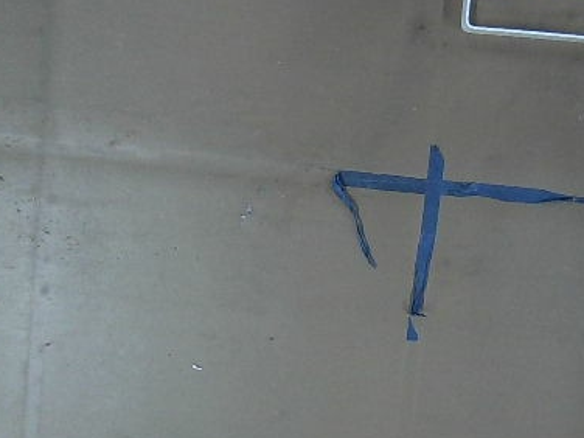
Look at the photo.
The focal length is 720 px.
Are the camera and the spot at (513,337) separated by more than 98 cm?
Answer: No
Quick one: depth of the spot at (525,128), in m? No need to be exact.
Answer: About 0.46 m
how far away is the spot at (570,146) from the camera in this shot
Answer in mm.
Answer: About 462 mm
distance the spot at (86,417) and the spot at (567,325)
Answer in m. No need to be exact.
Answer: About 0.33 m
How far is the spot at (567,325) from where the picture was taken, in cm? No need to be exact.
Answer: About 47 cm
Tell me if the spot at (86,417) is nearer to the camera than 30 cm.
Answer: No
